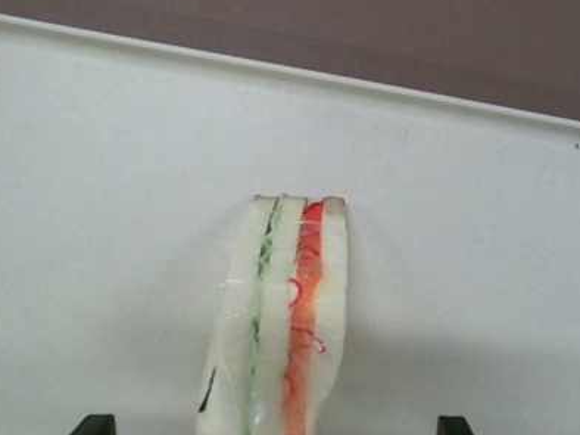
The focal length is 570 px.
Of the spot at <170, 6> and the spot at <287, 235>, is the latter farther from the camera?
no
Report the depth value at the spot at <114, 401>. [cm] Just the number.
28.3
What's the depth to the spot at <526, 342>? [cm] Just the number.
28.7
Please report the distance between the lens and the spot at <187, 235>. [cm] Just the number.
28.5
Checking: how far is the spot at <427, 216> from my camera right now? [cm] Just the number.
28.7
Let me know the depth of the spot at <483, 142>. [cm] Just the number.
28.8
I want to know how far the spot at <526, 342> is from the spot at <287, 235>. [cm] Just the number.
14.8
